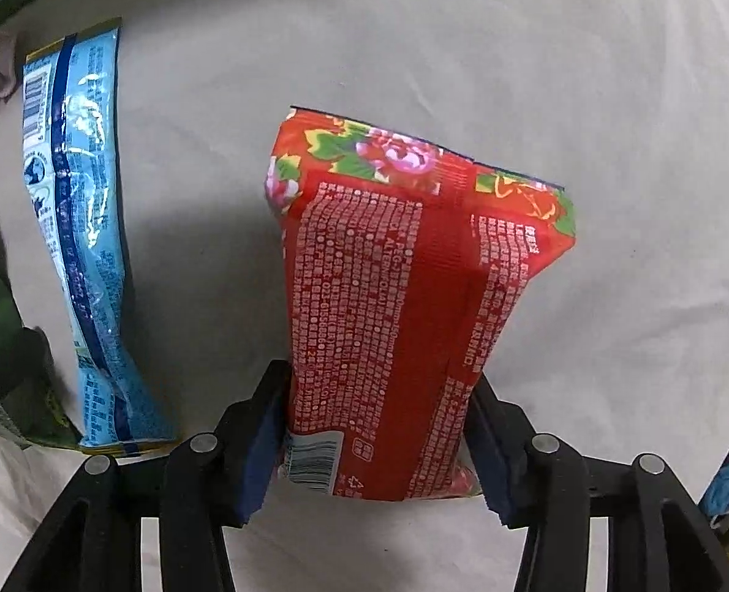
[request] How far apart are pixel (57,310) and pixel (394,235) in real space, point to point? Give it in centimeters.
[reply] 14.1
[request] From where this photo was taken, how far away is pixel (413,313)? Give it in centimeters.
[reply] 8.0
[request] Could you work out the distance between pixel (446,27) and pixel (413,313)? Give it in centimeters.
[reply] 9.2
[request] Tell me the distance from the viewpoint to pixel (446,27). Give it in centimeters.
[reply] 9.6
